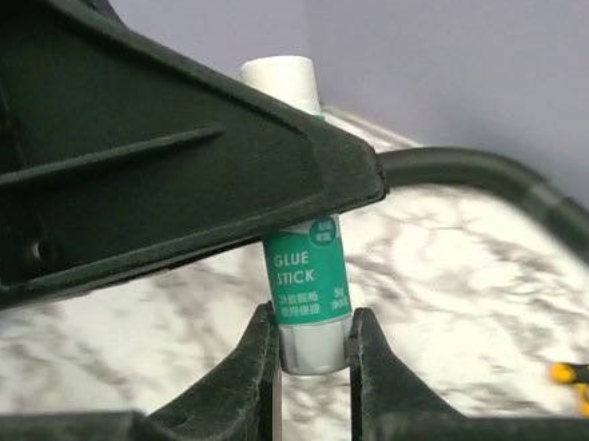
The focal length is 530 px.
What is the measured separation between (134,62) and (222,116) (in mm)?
22

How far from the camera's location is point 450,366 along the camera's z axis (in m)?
0.501

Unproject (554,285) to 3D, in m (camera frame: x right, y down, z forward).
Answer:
(0.290, 0.072, 0.554)

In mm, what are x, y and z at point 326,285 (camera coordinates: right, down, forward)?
(7, 15, 119)

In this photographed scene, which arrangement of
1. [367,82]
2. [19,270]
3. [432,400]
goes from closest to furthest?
[432,400], [19,270], [367,82]

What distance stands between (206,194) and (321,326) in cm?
3.9

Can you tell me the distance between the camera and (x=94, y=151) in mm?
120

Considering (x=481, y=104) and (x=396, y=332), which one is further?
(x=481, y=104)

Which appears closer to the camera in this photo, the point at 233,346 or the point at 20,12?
the point at 20,12

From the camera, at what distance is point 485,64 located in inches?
24.45

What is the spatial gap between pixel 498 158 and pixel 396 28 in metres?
0.217

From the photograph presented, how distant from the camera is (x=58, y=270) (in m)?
0.121

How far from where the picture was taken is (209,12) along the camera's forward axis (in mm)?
675

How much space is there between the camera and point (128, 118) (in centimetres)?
11.9

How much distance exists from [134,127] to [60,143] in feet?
0.057

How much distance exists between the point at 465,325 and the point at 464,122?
29.2cm

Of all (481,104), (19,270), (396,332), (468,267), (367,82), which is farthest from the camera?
(367,82)

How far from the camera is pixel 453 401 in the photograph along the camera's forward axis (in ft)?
1.562

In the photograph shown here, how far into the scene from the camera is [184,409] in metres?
0.079

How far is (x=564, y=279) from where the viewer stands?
0.559 m

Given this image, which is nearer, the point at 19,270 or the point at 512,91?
the point at 19,270

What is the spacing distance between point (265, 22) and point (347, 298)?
0.690 metres

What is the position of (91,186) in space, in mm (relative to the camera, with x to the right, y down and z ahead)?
(-44, -7, 120)
